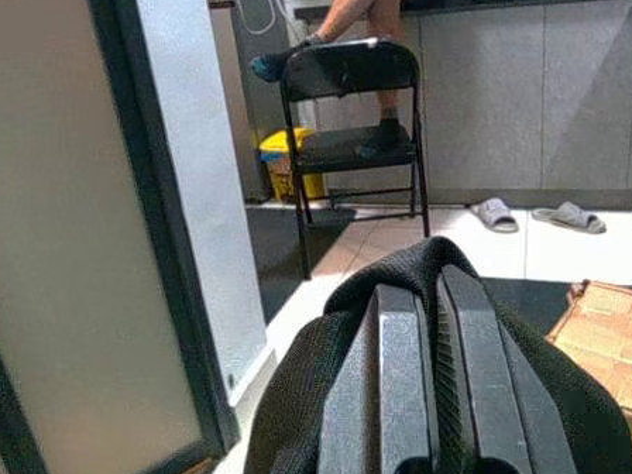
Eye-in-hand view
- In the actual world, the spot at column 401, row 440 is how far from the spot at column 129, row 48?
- Around 90.1 cm
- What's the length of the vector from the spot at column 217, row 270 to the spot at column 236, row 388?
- Around 25.3 cm
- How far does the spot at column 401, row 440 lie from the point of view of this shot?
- Around 6.9 cm
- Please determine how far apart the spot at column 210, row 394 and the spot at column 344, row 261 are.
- Around 77.8 cm
